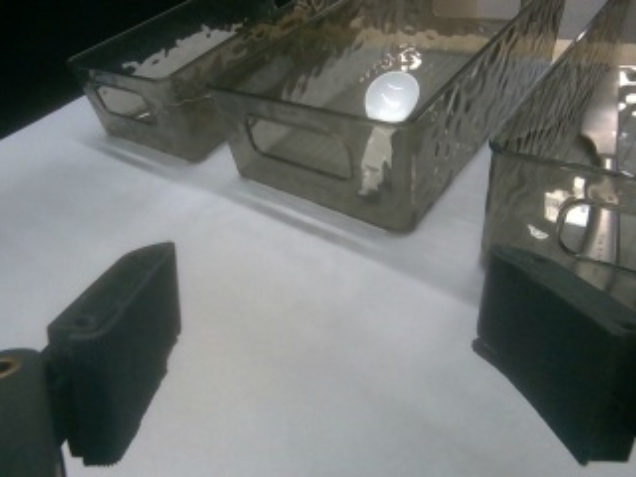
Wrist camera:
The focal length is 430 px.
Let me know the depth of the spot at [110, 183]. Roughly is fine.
36 centimeters
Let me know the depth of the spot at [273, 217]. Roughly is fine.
30 centimeters
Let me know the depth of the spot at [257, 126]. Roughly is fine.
28 centimeters
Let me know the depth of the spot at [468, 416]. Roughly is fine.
18 centimeters
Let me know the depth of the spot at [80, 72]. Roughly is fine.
38 centimeters
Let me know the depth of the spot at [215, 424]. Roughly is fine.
20 centimeters
